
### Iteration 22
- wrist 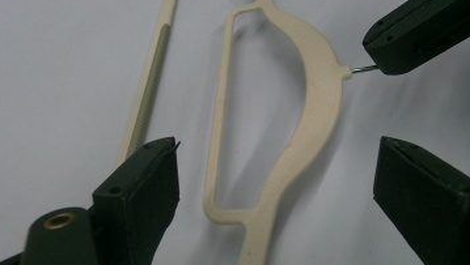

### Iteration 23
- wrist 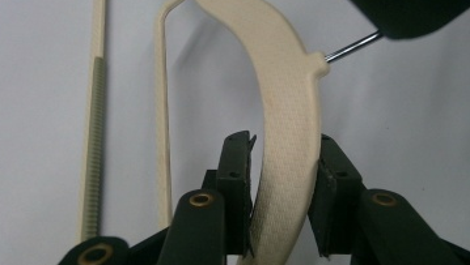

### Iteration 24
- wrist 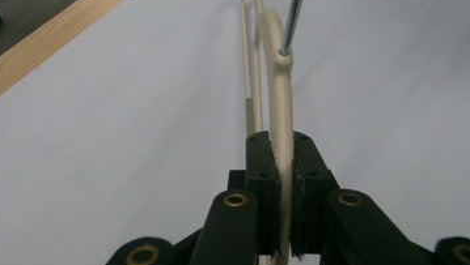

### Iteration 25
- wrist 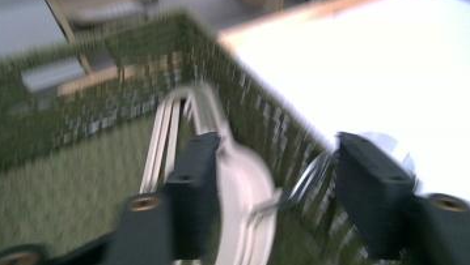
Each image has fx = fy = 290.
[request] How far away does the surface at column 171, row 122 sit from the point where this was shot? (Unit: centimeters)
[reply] 35.4 centimeters
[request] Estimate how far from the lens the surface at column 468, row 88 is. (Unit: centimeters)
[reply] 38.5 centimeters
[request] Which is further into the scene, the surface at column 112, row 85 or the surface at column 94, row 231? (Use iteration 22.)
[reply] The surface at column 112, row 85
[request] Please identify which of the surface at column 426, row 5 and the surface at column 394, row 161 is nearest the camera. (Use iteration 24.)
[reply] The surface at column 394, row 161
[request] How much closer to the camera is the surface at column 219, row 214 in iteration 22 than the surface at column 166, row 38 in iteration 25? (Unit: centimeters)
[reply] 17.8 centimeters
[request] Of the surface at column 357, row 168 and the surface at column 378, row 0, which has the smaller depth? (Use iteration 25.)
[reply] The surface at column 357, row 168
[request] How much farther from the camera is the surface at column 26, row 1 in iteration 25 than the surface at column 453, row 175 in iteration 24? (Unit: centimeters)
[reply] 94.0 centimeters
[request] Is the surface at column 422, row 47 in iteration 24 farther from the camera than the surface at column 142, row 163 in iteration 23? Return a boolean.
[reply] True
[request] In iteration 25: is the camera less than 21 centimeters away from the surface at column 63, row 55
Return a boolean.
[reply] False
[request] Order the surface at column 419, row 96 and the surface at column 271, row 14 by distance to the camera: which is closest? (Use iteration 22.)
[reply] The surface at column 419, row 96
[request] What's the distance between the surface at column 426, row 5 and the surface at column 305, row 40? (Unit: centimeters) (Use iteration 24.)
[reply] 11.3 centimeters
